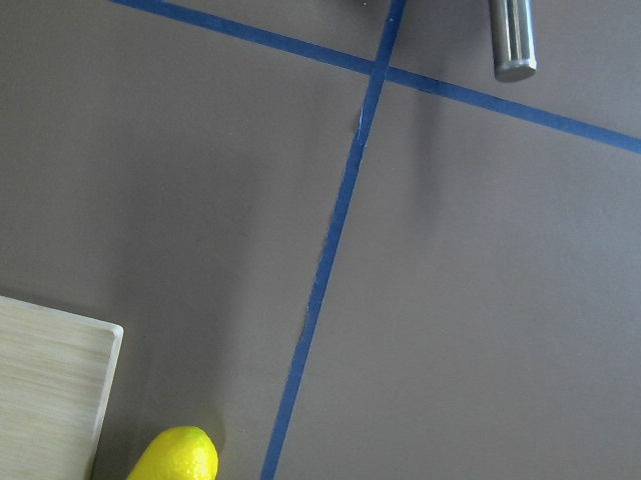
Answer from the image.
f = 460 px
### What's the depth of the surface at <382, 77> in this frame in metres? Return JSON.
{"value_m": 0.333}

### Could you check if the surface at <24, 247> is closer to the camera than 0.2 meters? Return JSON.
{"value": false}

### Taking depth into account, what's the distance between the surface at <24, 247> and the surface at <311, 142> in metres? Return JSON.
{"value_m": 0.219}

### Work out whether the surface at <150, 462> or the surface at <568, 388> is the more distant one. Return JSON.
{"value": "surface at <568, 388>"}

